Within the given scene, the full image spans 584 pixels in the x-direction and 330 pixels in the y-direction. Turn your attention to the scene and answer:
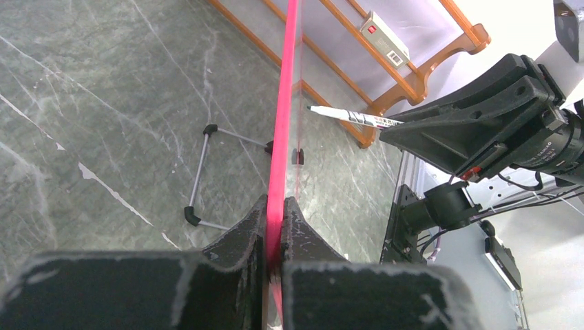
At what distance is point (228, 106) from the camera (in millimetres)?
482

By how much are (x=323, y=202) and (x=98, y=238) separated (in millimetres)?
339

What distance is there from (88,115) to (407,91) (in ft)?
1.826

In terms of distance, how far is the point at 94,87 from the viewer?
0.355 m

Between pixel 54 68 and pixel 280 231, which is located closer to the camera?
pixel 280 231

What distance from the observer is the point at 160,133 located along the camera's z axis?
0.383 meters

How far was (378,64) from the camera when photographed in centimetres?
65.6

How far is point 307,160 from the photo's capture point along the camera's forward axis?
54.7 centimetres

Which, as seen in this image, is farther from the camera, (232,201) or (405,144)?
(232,201)

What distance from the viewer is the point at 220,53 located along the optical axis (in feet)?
1.729

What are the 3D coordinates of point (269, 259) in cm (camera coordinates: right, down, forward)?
(-0.7, 3.1, 9.8)

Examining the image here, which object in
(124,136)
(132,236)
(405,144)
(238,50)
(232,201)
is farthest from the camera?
(238,50)

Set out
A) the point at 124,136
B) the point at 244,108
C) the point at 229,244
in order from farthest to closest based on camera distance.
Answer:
the point at 244,108 > the point at 124,136 > the point at 229,244

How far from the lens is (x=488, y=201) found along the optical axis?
1.742ft

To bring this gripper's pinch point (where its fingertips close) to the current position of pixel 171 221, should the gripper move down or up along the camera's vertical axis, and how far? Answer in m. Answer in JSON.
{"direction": "down", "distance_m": 0.046}

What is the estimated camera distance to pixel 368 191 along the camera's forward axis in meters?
0.624

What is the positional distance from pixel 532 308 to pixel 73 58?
1259 mm

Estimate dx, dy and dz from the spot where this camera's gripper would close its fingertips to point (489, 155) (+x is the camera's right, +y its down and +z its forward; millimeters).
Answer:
(177, -28, 104)

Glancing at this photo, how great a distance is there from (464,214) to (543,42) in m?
0.412

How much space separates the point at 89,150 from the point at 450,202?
1.880 ft

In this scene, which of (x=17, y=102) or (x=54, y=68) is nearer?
(x=17, y=102)

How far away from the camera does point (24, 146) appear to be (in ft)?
0.938

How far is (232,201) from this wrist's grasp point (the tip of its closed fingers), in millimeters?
268

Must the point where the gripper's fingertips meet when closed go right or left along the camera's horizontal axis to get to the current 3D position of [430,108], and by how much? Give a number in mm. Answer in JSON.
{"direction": "right", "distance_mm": 135}

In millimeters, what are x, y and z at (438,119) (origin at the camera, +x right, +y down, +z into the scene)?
(129, -41, 259)

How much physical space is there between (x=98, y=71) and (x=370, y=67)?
0.530 m

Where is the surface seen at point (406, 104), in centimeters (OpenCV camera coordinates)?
(27.7, -15.1, 71.1)
